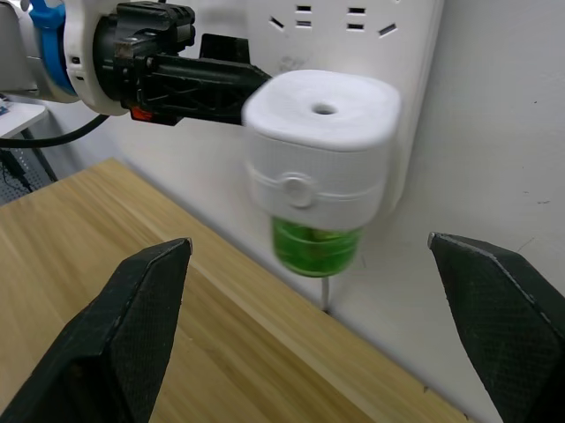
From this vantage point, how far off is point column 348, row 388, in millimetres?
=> 304 millimetres
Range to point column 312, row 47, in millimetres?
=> 155 millimetres
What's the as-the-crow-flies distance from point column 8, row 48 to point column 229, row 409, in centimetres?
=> 29.7 centimetres
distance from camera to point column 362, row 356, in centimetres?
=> 32.3 centimetres
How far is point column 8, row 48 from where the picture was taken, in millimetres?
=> 173 millimetres
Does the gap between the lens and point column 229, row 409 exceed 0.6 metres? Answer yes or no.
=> No
